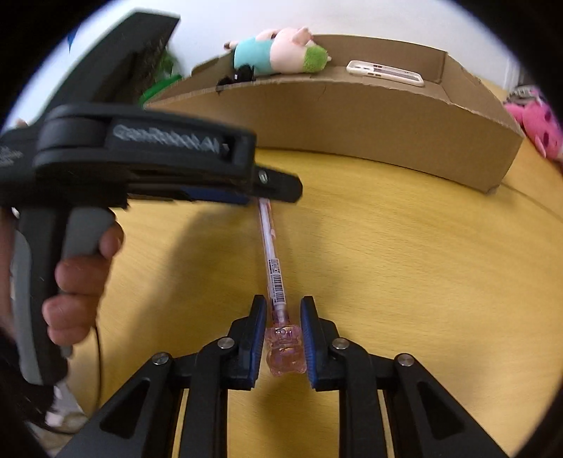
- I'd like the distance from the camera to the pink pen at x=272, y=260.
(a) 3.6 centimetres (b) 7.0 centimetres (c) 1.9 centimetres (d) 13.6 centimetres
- d
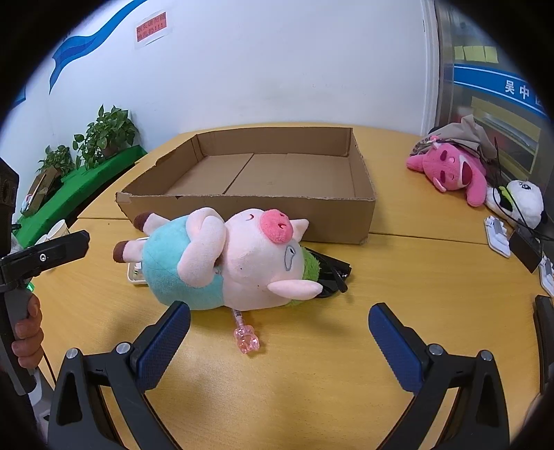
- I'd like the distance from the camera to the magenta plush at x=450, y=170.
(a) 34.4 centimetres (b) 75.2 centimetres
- a
